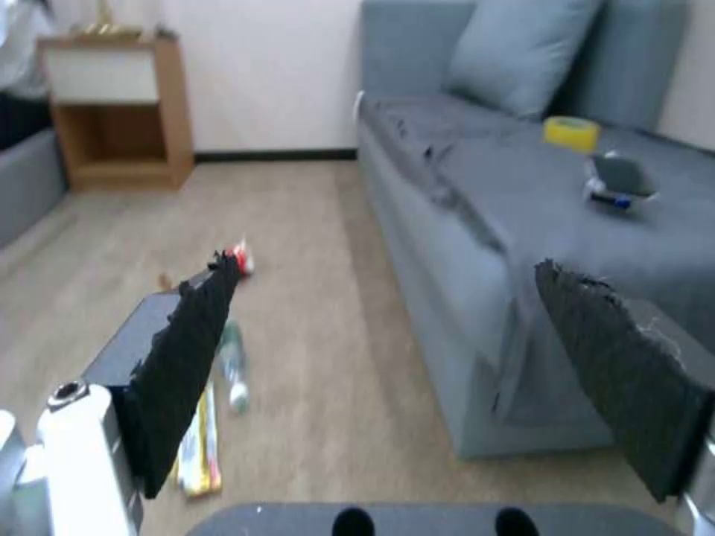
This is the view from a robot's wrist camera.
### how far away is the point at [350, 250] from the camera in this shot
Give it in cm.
118.4

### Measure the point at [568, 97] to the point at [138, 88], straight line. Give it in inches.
61.1

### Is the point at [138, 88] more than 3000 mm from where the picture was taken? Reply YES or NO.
NO

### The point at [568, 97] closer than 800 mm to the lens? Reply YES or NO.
NO

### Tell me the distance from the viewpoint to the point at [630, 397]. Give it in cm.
8.3

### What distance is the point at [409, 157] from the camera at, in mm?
821

